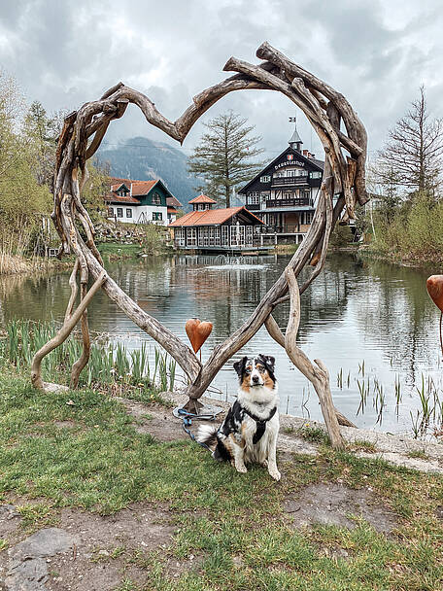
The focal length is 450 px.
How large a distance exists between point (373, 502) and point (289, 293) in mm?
1978

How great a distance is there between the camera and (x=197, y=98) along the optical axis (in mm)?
4570

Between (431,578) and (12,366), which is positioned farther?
(12,366)

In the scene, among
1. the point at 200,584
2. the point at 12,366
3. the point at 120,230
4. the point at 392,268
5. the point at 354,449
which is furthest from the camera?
the point at 120,230

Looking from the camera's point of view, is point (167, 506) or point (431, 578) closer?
point (431, 578)

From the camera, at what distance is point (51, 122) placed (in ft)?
125

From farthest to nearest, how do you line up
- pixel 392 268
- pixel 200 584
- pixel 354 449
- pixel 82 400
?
1. pixel 392 268
2. pixel 82 400
3. pixel 354 449
4. pixel 200 584

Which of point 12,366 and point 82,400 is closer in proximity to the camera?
point 82,400

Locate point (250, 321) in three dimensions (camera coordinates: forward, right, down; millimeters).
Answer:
(4688, 295, 265)

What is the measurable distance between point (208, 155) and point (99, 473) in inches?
1930

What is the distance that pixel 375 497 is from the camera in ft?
10.2

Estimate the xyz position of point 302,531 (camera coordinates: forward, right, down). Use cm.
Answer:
(269, 48, 139)

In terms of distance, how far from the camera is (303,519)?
111 inches

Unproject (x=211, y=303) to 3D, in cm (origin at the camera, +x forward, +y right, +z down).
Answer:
(1458, -33, 26)

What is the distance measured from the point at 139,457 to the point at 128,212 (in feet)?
175

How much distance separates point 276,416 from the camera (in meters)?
3.38

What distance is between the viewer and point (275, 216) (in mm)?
49281

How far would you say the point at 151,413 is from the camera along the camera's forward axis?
485cm

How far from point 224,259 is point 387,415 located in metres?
29.9

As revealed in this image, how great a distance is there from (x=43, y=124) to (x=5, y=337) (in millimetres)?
30382

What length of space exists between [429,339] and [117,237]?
117 ft

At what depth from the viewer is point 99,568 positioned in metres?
2.36

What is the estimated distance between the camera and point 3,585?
222 cm
